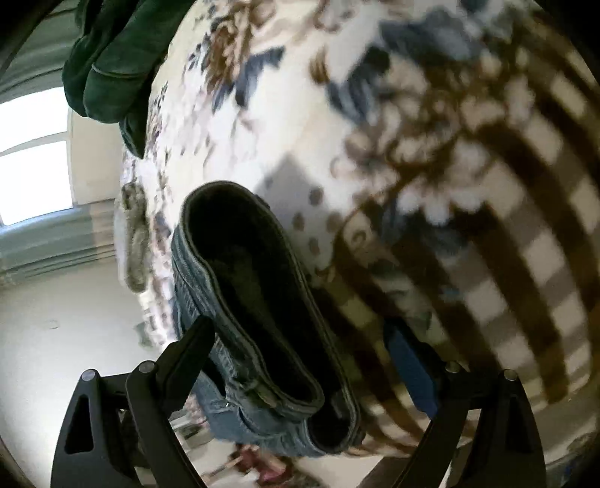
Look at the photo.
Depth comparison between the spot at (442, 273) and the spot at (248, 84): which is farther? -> In terms of distance to the camera, between the spot at (442, 273) and the spot at (248, 84) the larger belongs to the spot at (248, 84).
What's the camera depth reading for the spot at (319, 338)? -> The spot at (319, 338) appears at a camera distance of 0.115 metres.
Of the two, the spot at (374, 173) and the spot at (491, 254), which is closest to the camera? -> Comparing the spot at (374, 173) with the spot at (491, 254), the nearer to the camera is the spot at (491, 254).
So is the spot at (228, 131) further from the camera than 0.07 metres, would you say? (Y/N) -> Y
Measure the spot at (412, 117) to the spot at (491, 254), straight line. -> distance from the spot at (412, 117) to the spot at (491, 254) is roughly 0.064 metres
